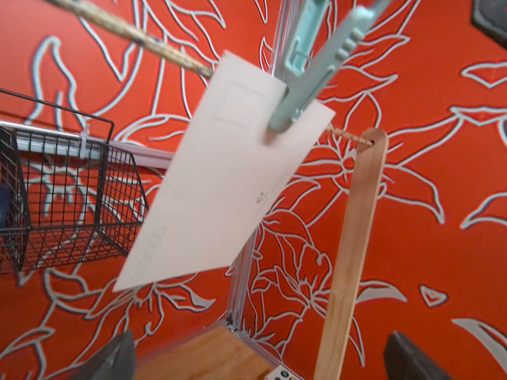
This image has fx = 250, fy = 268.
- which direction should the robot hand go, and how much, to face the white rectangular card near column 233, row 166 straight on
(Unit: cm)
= 2 to the left, then 4 up
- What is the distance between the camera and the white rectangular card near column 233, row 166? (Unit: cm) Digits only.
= 14
